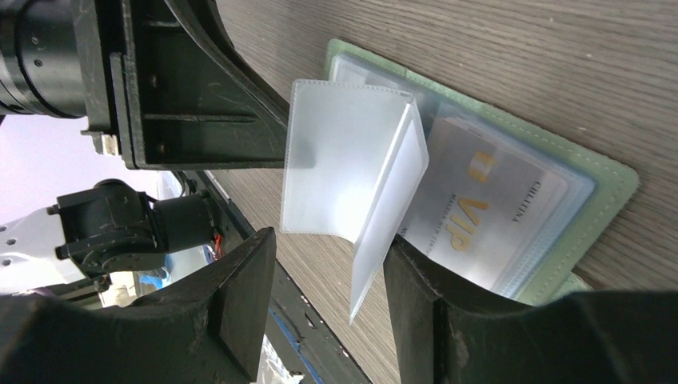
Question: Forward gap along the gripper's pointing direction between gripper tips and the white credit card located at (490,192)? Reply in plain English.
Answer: That'd be 1.2cm.

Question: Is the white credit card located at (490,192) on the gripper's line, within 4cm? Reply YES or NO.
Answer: NO

